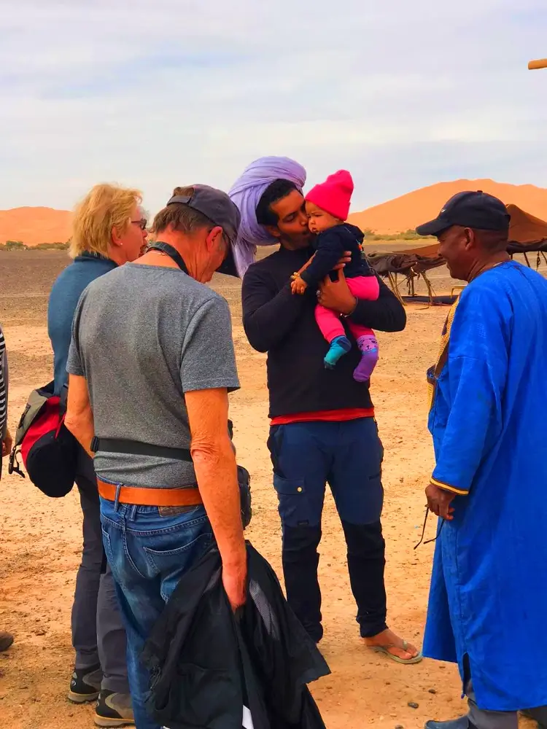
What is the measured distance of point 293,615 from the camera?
2541 millimetres

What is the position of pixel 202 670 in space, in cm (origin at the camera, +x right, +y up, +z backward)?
(-20, -87, -242)

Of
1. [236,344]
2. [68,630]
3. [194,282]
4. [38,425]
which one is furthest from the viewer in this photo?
[236,344]

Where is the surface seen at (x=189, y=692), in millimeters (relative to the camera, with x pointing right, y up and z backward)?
(-242, -940, -2439)

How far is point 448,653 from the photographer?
321 centimetres

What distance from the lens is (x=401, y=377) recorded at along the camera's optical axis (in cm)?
1110

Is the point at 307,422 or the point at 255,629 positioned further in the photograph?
the point at 307,422

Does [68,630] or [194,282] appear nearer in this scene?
[194,282]

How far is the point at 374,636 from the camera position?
4.01 meters

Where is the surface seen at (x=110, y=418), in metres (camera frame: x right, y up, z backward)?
(-0.48, -0.16, -2.49)

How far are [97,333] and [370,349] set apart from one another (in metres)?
1.56

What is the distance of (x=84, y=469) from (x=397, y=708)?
1.63 m

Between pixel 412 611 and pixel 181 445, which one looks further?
pixel 412 611

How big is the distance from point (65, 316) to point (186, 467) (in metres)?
1.20

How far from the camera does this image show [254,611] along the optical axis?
2.46 m

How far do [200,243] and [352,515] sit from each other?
1734mm

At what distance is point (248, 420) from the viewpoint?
890 cm

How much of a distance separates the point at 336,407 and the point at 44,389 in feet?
4.11

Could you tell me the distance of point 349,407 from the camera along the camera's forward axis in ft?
12.0

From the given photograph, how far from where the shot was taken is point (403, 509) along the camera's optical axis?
20.1 feet

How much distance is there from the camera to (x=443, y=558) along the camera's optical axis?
120 inches

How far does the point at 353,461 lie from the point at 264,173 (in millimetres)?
1310

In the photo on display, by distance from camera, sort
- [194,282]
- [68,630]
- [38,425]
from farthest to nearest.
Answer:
[68,630] > [38,425] > [194,282]
